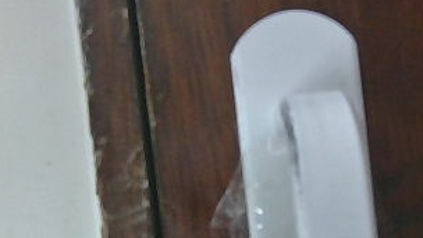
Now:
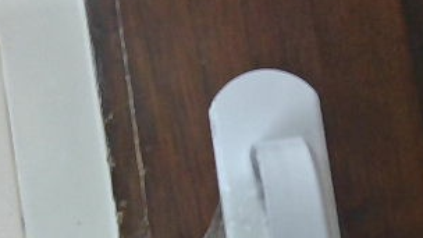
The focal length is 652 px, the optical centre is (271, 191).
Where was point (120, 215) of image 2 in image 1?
[98, 154]
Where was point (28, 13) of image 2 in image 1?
out of view
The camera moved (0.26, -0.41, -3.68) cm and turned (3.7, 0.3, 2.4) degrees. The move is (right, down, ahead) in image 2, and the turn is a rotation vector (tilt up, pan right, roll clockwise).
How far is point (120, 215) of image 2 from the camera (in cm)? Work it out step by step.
In image 1: (98, 154)
Lens distortion: small
With the camera's turn undone = (98, 154) rotated by (-3.7, -0.3, -2.4) degrees = (94, 203)
Shift in x = 94 - 120 = -26 px
Pixels from centre = 94 - 271 = -177 px
Depth = (focal length * move right - pixels from centre * move ahead) / shift = (652 * 0.26 - (-177) * (-3.68)) / (-26) = (169.52 - 651.36) / (-26) = -481.84 / (-26) = 18.5 cm
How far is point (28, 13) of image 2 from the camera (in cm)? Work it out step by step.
In image 1: out of view, so can't triangulate
Depth by eye ~ 20.0 cm
